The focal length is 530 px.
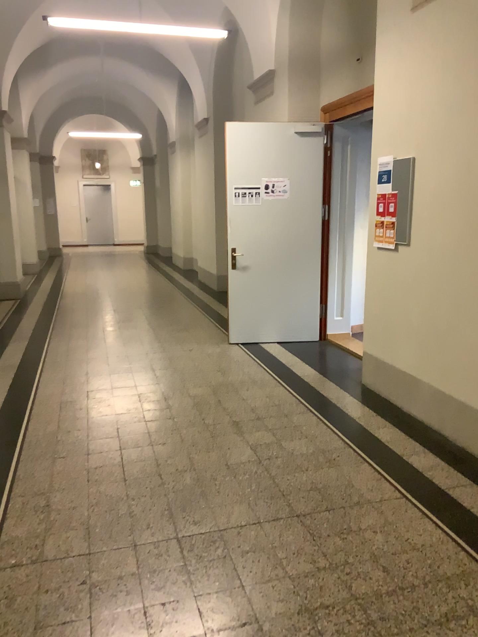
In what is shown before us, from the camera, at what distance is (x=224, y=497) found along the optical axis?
9.24ft

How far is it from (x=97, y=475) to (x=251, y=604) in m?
1.32

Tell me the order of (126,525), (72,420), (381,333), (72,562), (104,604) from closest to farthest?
1. (104,604)
2. (72,562)
3. (126,525)
4. (72,420)
5. (381,333)

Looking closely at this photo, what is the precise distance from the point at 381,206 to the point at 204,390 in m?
2.04

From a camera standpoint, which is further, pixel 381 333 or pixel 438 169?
pixel 381 333

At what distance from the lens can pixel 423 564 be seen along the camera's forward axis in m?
2.27

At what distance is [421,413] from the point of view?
3.78 meters

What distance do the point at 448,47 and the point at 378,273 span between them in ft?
5.27

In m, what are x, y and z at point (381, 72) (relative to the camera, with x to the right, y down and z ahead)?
(1.07, -1.79, 3.96)

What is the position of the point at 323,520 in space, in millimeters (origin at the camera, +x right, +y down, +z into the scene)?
(421, 1025, 2602)

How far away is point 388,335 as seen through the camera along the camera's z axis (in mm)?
4121

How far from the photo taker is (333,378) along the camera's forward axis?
4652mm

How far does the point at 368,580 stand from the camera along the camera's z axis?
2180 millimetres

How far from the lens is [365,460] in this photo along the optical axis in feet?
10.5

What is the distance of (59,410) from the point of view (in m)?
4.00

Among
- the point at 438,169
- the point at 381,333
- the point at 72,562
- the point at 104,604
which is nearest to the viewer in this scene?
the point at 104,604

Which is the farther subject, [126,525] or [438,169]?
[438,169]

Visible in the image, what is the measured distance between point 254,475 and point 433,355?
150 cm

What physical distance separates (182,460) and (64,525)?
2.74 ft

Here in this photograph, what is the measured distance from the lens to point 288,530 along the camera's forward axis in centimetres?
253

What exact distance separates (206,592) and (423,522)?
1119 millimetres

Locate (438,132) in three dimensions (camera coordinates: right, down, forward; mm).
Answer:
(1275, -1144, 3373)

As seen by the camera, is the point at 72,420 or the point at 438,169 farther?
the point at 72,420
